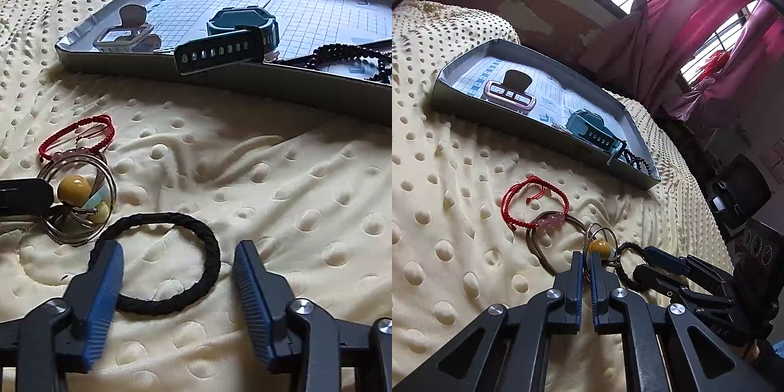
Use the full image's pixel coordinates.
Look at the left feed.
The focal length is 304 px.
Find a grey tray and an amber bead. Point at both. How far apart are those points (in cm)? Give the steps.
Grey tray: pixel (296, 86), depth ≈ 17.2 cm
Amber bead: pixel (74, 189), depth ≈ 14.8 cm
Difference in the image plane ≈ 14.0 cm
Depth difference = 17.2 - 14.8 = 2.4 cm
Straight-line distance = sqrt(difference in the image plane^2 + depth difference^2) = sqrt(14.0^2 + 2.4^2) = 14.2 cm
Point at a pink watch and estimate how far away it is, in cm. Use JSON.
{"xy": [123, 39], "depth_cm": 25.7}
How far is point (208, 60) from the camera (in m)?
0.168
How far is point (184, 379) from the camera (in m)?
0.084
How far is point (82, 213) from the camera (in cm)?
14.8
